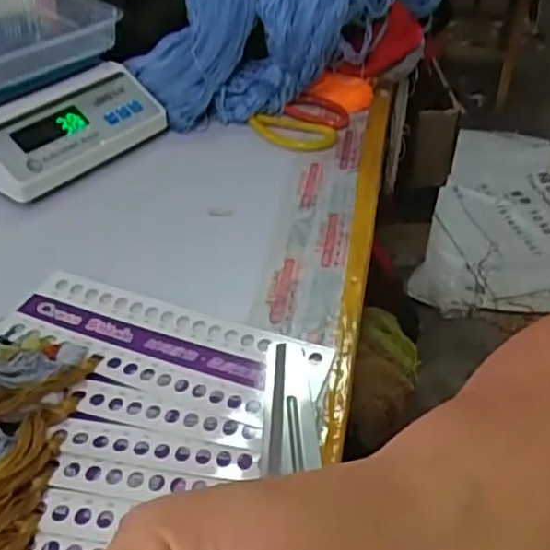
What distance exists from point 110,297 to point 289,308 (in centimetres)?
14.3

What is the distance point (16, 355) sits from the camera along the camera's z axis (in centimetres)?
46.9

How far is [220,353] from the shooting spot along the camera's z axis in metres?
0.508

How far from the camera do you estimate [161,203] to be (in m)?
0.650

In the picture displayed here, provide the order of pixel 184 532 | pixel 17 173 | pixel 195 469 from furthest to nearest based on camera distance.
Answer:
pixel 17 173 > pixel 195 469 > pixel 184 532

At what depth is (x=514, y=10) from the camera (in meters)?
2.022

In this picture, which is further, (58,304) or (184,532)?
(58,304)

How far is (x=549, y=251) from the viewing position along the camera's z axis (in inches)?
60.13

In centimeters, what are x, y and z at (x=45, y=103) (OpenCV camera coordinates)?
(-22.1, -16.5, 66.1)

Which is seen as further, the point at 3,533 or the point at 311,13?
the point at 311,13

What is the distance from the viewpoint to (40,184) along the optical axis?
2.046 ft

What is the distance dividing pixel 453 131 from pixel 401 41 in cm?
53.5

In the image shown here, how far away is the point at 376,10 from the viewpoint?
74.0 centimetres

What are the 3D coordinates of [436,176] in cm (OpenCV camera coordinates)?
(31.4, -19.2, 132.2)

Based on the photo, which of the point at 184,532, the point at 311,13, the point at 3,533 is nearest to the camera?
the point at 184,532

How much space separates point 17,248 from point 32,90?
15.7cm

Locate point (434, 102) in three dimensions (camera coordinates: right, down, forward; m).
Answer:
(0.317, -0.343, 1.349)

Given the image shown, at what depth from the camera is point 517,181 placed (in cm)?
170.2

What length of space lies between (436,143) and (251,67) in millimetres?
623

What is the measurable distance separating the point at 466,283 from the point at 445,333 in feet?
0.506

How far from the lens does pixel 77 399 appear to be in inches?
18.45

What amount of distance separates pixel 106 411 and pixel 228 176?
28.1 cm

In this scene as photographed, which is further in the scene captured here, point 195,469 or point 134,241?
point 134,241
